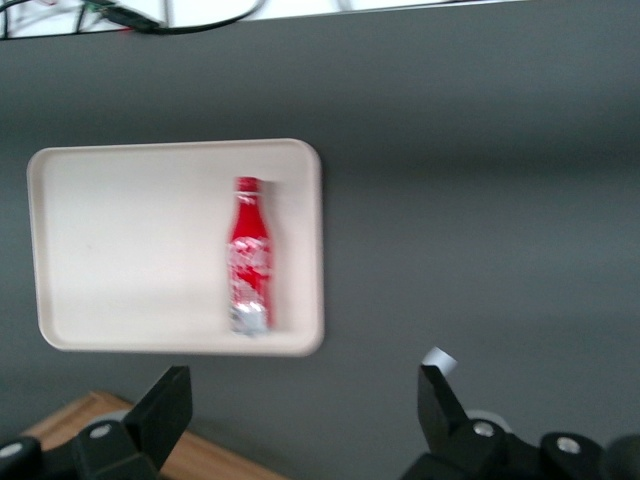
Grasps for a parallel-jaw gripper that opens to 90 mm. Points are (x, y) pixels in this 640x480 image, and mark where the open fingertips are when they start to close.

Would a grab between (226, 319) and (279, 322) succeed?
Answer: No

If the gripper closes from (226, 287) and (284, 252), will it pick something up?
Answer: Yes

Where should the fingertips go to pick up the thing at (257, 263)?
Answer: [[227, 257], [280, 259]]

